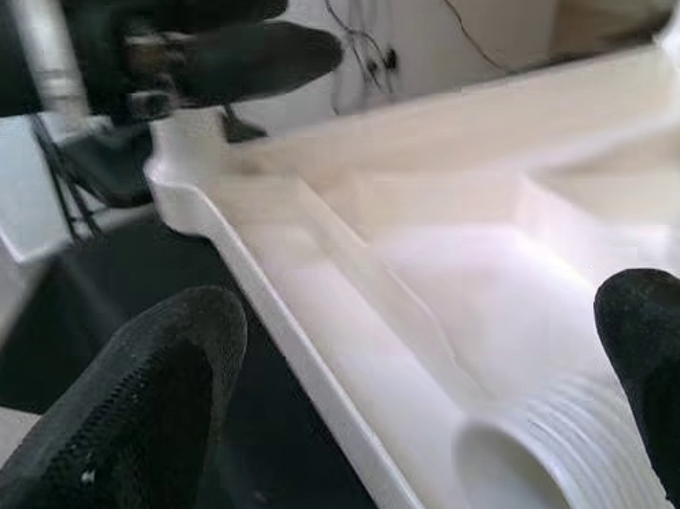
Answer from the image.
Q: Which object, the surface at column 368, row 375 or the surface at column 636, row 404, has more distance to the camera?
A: surface at column 368, row 375
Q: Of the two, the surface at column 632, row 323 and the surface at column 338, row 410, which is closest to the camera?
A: surface at column 632, row 323
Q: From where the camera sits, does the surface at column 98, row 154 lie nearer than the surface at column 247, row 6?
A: no
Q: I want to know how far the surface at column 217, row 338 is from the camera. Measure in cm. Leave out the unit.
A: 8.9
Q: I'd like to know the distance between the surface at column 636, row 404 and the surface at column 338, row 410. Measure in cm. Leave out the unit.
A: 13.8
